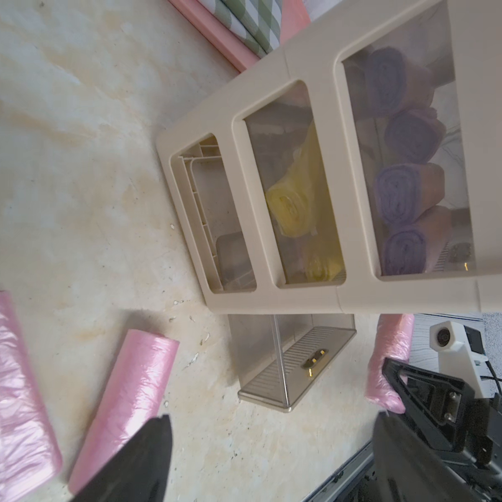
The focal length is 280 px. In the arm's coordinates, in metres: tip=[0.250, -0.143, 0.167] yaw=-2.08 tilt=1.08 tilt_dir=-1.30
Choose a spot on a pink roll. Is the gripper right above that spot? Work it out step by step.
Pink roll: pixel (139, 377)
Spot straight below the gripper: (78, 376)
Error right in the picture: about 0.028 m
Error up in the picture: about -0.001 m
Picture right, in the arm's axes = (cos(yaw), sin(yaw)) = (cos(-2.08), sin(-2.08)) = (-0.487, -0.873)
Picture up, in the arm's axes = (-sin(yaw), cos(yaw)) = (0.873, -0.487)
Move = error right * picture right + error up * picture up = 0.028 * (-0.487, -0.873) + (-0.001) * (0.873, -0.487) = (-0.015, -0.024) m
Target = tip + move = (0.250, -0.143) + (-0.015, -0.024) = (0.235, -0.167) m
Length of the move = sqrt((-0.015)^2 + (-0.024)^2) = 0.028 m
Lined up (within 0.02 m)? 0.028 >= 0.02, so no
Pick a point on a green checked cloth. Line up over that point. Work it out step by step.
Green checked cloth: pixel (251, 18)
Spot straight below the gripper: (78, 376)
Error right in the picture: about 0.129 m
Error up in the picture: about 0.371 m
Picture right, in the arm's axes = (cos(yaw), sin(yaw)) = (cos(-2.08), sin(-2.08)) = (-0.487, -0.873)
Picture up, in the arm's axes = (-sin(yaw), cos(yaw)) = (0.873, -0.487)
Move = error right * picture right + error up * picture up = 0.129 * (-0.487, -0.873) + 0.371 * (0.873, -0.487) = (0.261, -0.293) m
Target = tip + move = (0.250, -0.143) + (0.261, -0.293) = (0.511, -0.436) m
Length of the move = sqrt(0.261^2 + (-0.293)^2) = 0.392 m
Lined up before moving (within 0.02 m)? 0.392 >= 0.02, so no
